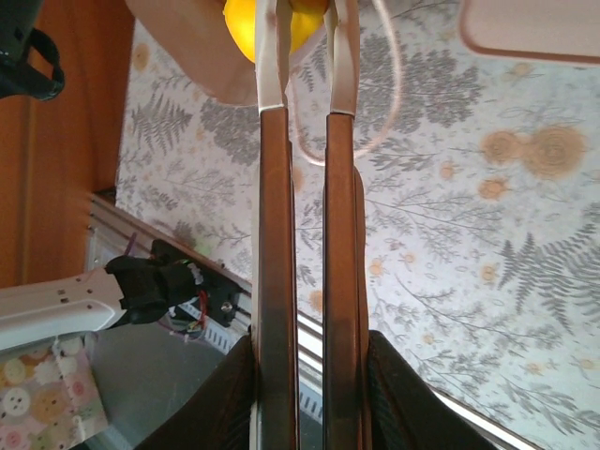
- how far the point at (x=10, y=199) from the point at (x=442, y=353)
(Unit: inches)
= 28.0
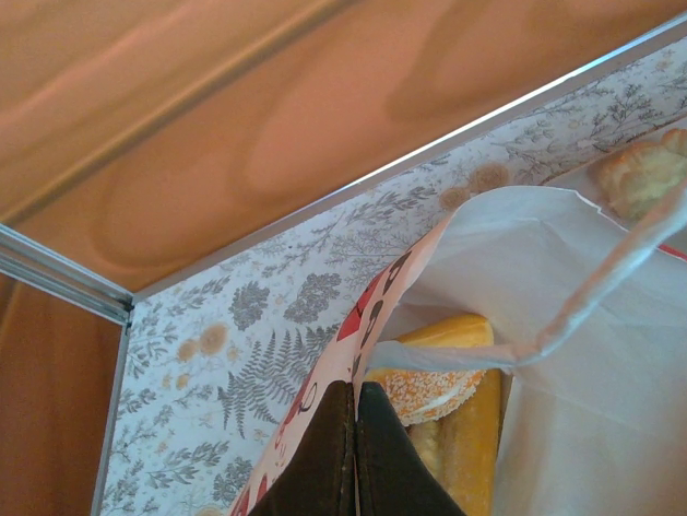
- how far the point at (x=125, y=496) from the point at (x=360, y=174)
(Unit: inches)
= 17.8
